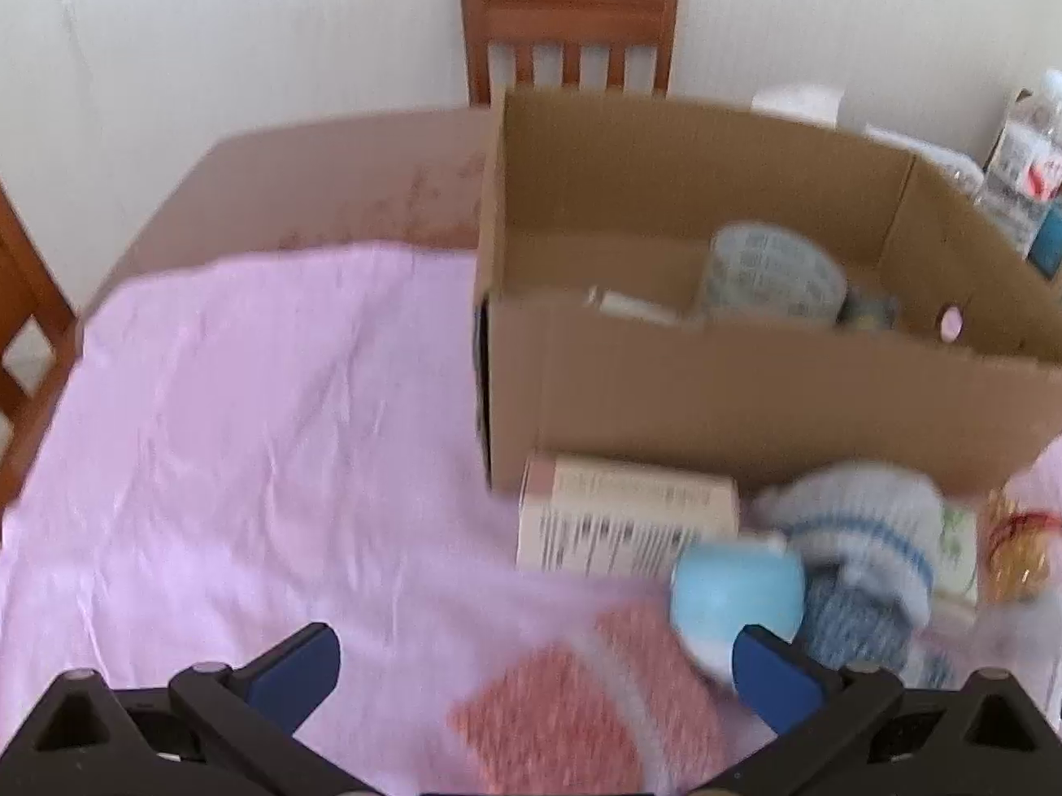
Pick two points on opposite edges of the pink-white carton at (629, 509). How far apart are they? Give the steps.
Actual span ≈ 4.4 cm
Edges: (622, 577), (635, 465)
Apparent span = √((635 - 622)² + (577 - 465)²) = 113 px
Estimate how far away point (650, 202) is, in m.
0.358
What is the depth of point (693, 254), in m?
0.377
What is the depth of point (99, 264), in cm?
112.4
